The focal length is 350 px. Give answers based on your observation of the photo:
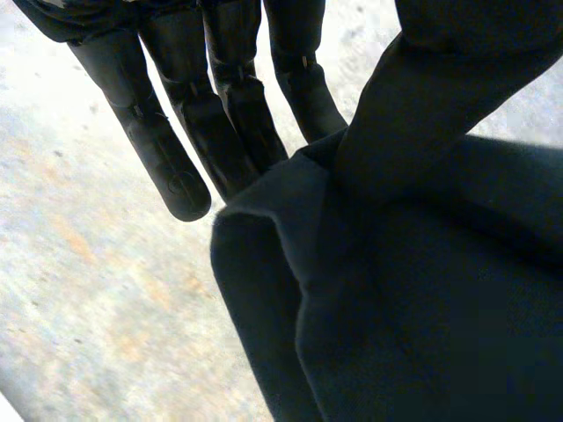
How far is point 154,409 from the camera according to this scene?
547mm

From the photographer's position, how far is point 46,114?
2.022 ft

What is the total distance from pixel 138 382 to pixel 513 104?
0.883 meters

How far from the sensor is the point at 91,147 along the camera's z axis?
61.4 centimetres

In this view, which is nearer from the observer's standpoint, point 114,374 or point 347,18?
point 114,374

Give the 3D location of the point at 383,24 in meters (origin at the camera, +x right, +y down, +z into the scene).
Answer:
(0.211, -0.398, 0.718)

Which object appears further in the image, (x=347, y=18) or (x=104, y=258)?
(x=347, y=18)

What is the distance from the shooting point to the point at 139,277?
58.1 centimetres

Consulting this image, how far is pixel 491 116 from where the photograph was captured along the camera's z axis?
0.699m

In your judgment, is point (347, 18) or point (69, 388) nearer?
point (69, 388)

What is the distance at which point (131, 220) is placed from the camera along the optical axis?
0.597 meters

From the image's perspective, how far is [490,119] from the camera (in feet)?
2.291

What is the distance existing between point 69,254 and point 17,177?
0.546 ft

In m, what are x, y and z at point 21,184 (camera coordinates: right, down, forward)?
(-0.450, -0.052, 0.591)

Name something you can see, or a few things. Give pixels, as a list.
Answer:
- garment [395,298]

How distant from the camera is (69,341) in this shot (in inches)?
21.79

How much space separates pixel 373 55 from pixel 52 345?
78.6 centimetres

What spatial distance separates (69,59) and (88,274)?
408mm
